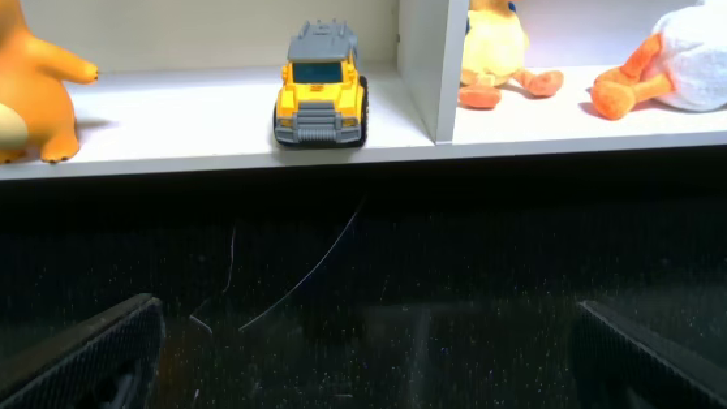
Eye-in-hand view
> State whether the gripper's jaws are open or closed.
Open
> Of the surface at (714, 94) and the surface at (159, 86), which sits deeper in the scene?
The surface at (159, 86)
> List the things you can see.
There is a yellow and grey toy truck, an orange figure, a yellow plush toy, a white and orange plush toy, a white shelf with a divider, a dark glossy surface and two gripper jaws.
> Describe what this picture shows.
A gripper's two jaws point toward a white shelf holding several toys, above a dark, scratched, glossy surface.
